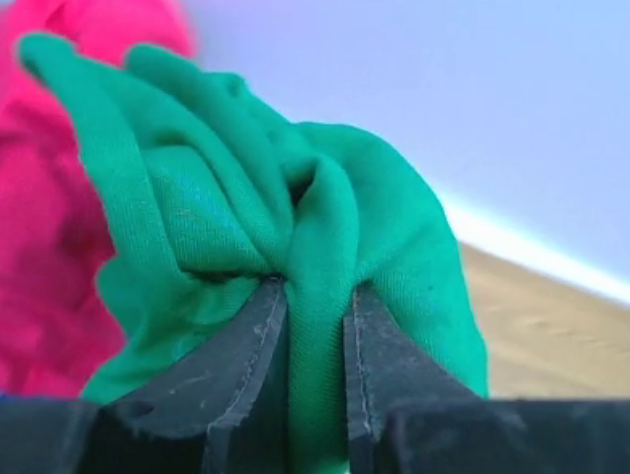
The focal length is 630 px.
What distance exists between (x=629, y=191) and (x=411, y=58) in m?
0.245

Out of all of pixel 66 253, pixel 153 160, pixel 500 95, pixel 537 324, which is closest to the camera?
pixel 153 160

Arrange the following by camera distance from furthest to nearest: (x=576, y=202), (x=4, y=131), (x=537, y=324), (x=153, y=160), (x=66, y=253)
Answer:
(x=537, y=324) → (x=576, y=202) → (x=66, y=253) → (x=4, y=131) → (x=153, y=160)

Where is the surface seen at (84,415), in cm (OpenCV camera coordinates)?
(-1.3, 1.0, 3.8)

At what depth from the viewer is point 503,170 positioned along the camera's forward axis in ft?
1.873

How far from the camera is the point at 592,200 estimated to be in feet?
1.908

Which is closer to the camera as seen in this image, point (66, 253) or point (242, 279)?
point (242, 279)

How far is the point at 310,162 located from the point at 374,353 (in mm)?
55

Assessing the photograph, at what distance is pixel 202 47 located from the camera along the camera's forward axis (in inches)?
20.63

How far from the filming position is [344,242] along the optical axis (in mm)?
127

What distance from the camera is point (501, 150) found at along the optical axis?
1.795 ft

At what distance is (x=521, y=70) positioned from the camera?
0.458m

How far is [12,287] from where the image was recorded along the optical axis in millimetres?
354

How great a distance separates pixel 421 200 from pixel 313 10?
35.5 cm

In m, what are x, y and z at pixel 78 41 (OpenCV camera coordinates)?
(-0.139, -0.115, 0.373)

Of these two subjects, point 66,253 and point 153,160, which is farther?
point 66,253

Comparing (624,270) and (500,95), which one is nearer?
(500,95)

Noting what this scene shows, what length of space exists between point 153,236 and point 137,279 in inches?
0.57

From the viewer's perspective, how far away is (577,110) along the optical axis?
482mm

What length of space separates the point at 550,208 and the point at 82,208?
1.446ft

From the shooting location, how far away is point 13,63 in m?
0.350

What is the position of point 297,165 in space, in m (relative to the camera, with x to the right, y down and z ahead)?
(-0.004, -0.016, 0.136)

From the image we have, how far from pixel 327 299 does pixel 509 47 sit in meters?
0.377
